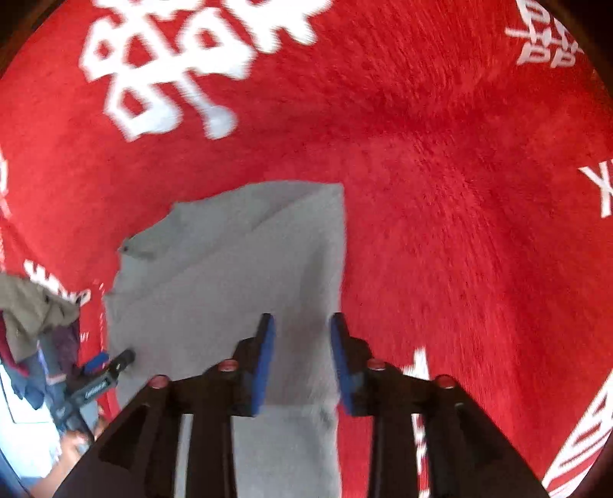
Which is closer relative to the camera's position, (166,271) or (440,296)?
(440,296)

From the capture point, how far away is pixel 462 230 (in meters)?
0.14

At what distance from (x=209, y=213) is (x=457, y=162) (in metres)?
0.24

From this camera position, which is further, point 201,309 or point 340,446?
point 201,309

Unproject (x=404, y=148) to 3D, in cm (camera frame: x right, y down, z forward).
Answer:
(8.8, -9.4, 17.2)

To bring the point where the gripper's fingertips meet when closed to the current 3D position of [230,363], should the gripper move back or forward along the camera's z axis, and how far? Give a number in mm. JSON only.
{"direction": "back", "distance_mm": 46}

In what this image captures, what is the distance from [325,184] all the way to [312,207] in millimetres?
23

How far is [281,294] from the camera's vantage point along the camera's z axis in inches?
6.90

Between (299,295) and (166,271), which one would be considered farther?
(166,271)

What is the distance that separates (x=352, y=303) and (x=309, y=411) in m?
0.09

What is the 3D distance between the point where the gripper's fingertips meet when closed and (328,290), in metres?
0.04

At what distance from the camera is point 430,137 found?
16.6cm

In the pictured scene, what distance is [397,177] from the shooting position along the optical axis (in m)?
0.17

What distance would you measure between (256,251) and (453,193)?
168 millimetres

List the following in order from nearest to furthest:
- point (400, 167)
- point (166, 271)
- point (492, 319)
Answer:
point (492, 319) → point (400, 167) → point (166, 271)

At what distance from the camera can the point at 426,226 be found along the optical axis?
147 mm

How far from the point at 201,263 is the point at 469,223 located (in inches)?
9.44

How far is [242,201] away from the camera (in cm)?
21.8

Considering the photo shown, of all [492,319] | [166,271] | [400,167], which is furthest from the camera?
[166,271]

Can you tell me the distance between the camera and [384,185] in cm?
16.7

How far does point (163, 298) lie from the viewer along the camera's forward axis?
0.23 metres

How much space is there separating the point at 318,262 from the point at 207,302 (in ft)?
0.37

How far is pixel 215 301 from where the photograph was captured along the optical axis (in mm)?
199

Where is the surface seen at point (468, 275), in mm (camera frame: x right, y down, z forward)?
(114, 12, 130)

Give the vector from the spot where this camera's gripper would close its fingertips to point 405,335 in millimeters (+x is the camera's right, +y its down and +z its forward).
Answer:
(66, 14, 6)

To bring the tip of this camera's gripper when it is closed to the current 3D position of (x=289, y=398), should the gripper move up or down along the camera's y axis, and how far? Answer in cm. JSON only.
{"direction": "down", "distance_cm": 6.5}

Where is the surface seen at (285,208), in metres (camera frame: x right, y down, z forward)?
(-0.014, -0.041, 0.192)
